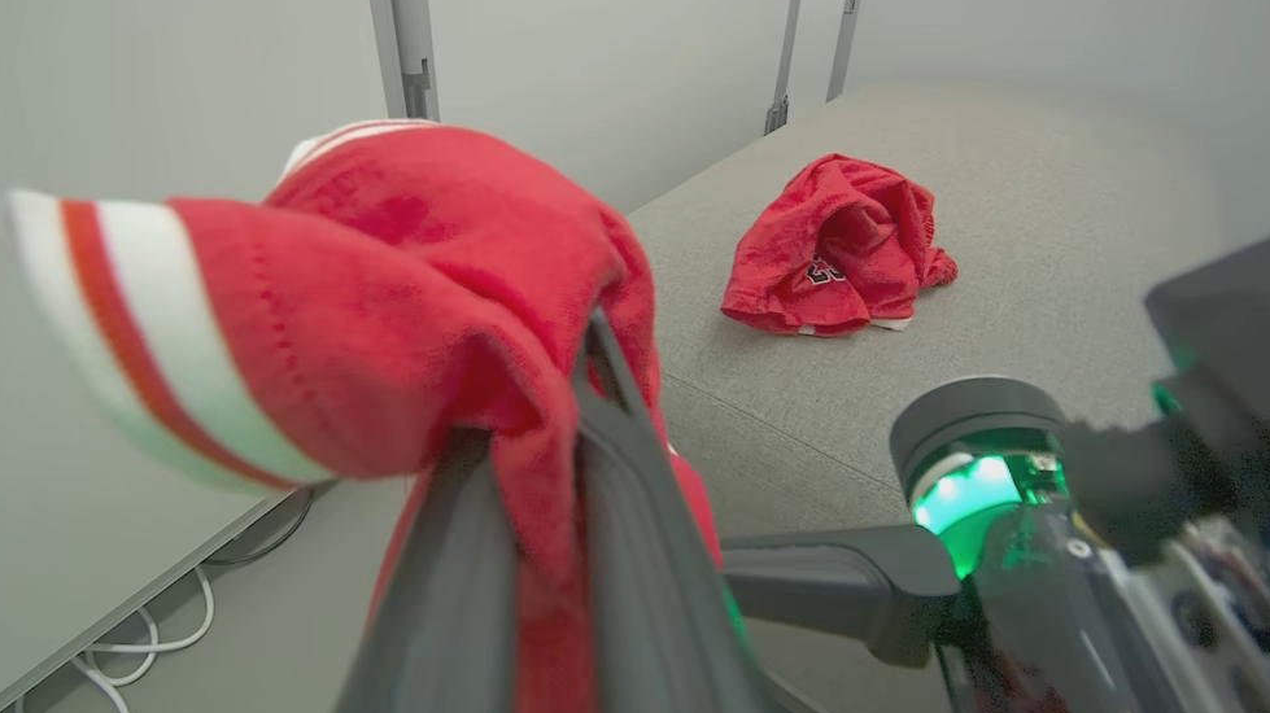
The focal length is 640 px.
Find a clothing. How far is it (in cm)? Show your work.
Pixel: (841, 257)
Endpoints: (827, 335), (871, 163)
Apparent span = √((871 − 827)² + (335 − 163)²) = 178 px
True span ≈ 13.6 cm
Distance from the camera = focal length × true span / apparent span = 640 × 13.6 / 178 = 48.9 cm
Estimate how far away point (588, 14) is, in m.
0.91
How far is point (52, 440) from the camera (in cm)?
51.7
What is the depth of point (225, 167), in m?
0.57
